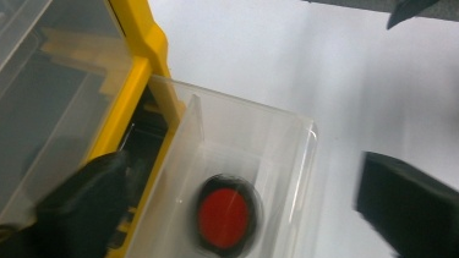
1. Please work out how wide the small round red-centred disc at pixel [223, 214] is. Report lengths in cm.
3.8 centimeters.
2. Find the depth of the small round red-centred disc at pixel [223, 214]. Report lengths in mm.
206 millimeters.
